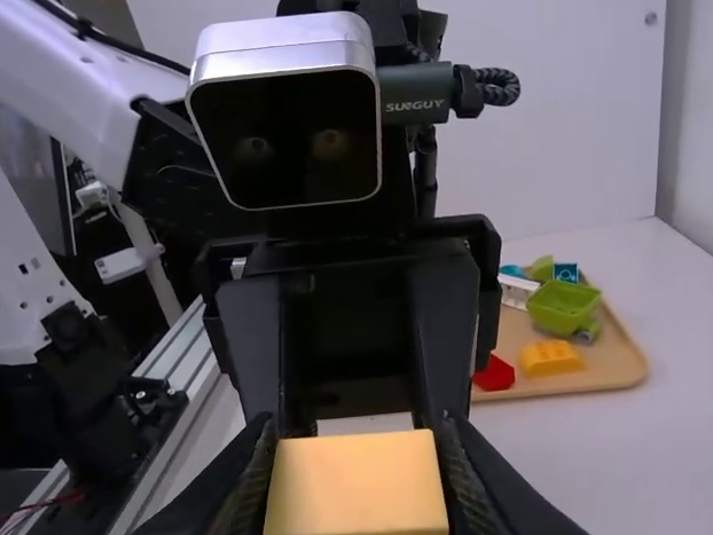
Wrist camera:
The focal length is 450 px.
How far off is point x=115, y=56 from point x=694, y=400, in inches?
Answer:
Somewhere around 20.9 inches.
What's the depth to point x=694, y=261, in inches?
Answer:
Its depth is about 24.3 inches.
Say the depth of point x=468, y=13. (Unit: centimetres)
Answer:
Depth: 64.1 centimetres.
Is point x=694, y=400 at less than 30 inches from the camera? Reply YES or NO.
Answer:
YES
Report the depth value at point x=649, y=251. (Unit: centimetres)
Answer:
It's 66.3 centimetres away.
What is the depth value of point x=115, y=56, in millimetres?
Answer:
Roughly 243 millimetres.
